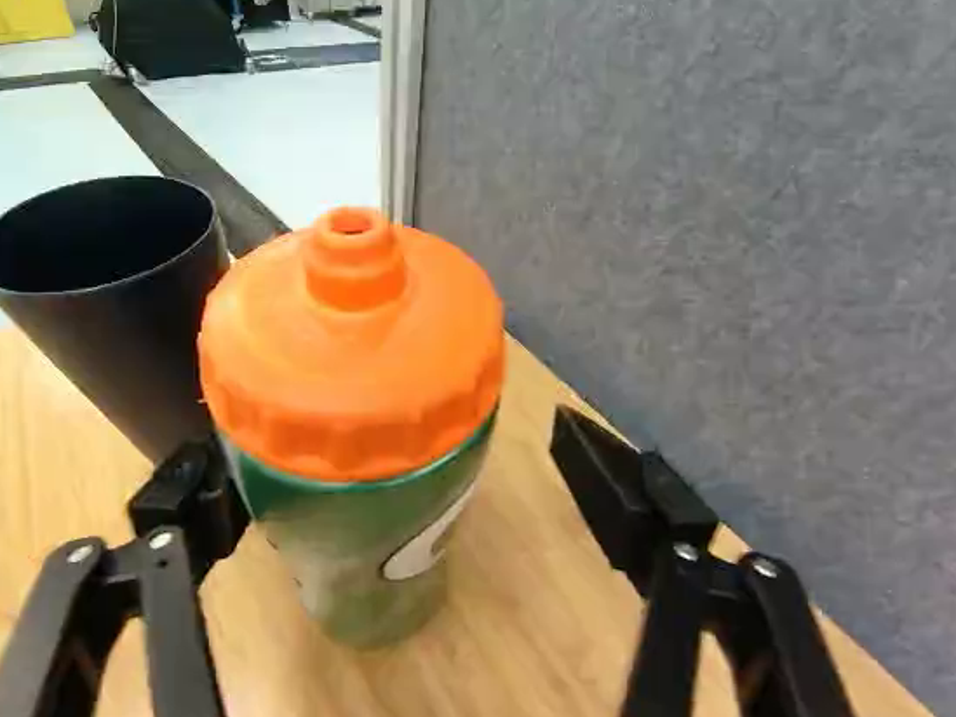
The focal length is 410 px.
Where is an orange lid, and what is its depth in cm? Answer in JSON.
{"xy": [352, 338], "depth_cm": 8.1}
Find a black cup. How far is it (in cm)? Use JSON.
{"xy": [103, 267], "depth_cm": 21.5}
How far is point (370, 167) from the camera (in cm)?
220.7
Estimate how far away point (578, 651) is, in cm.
21.4
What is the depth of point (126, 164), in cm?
214.4
